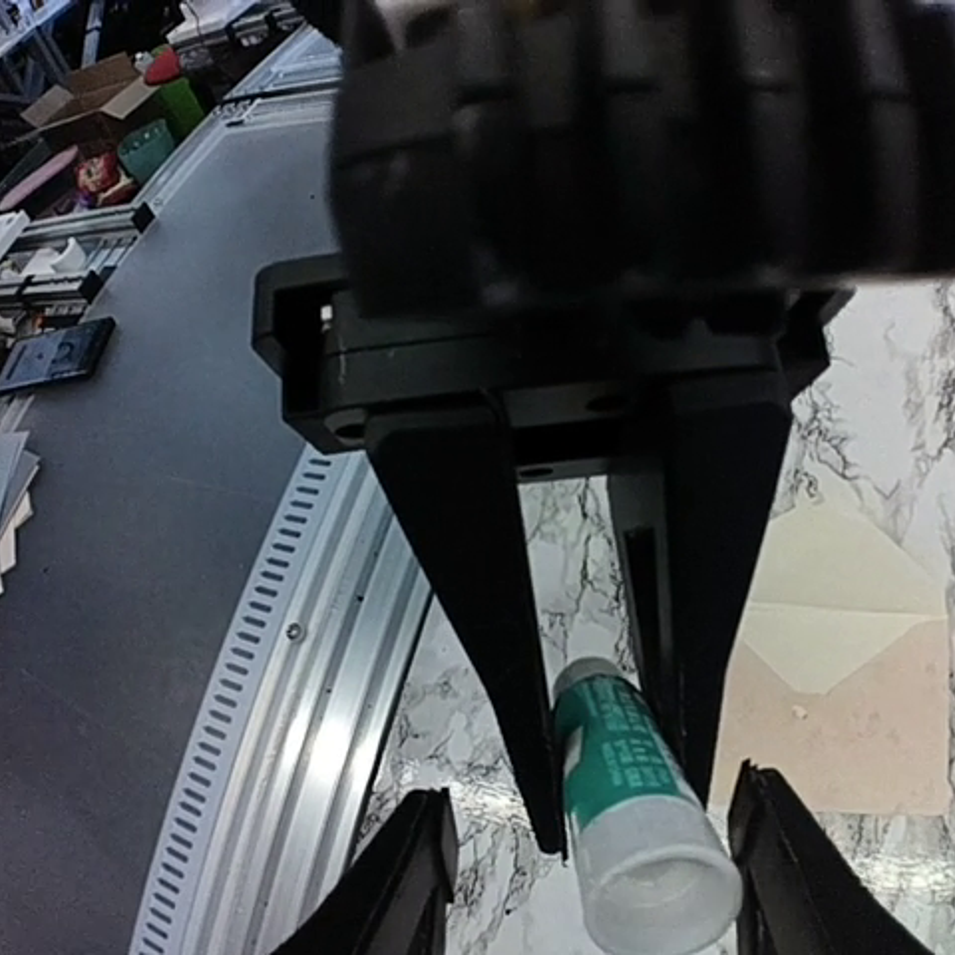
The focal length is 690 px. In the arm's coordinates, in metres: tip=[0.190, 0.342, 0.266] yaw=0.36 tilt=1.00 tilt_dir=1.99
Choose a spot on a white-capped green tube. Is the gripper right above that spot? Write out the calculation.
White-capped green tube: pixel (657, 876)
Spot straight below the gripper: (575, 821)
Error right in the picture ≈ 0.011 m
Error up in the picture ≈ -0.007 m
Picture right, in the arm's axes = (cos(yaw), sin(yaw)) = (cos(0.36), sin(0.36)) = (0.936, 0.352)
Picture up, in the arm's axes = (-sin(yaw), cos(yaw)) = (-0.352, 0.936)
Move = error right · picture right + error up · picture up = 0.011 · (0.936, 0.352) + (-0.007) · (-0.352, 0.936) = (0.013, -0.003) m
Goal = tip + move = (0.190, 0.342) + (0.013, -0.003) = (0.203, 0.339) m
Length of the move = √(0.013² + (-0.003)²) = 0.013 m
Lined up (within 0.02 m)? 0.013 < 0.02, so yes
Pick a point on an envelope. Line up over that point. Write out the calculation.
Envelope: pixel (834, 701)
Spot straight below the gripper: (575, 821)
Error right in the picture ≈ 0.116 m
Error up in the picture ≈ 0.063 m
Picture right, in the arm's axes = (cos(yaw), sin(yaw)) = (cos(0.36), sin(0.36)) = (0.936, 0.352)
Picture up, in the arm's axes = (-sin(yaw), cos(yaw)) = (-0.352, 0.936)
Move = error right · picture right + error up · picture up = 0.116 · (0.936, 0.352) + 0.063 · (-0.352, 0.936) = (0.086, 0.100) m
Goal = tip + move = (0.190, 0.342) + (0.086, 0.100) = (0.276, 0.442) m
Length of the move = √(0.086² + 0.100²) = 0.132 m
Lined up already (within 0.02 m)? 0.132 ≥ 0.02, so no
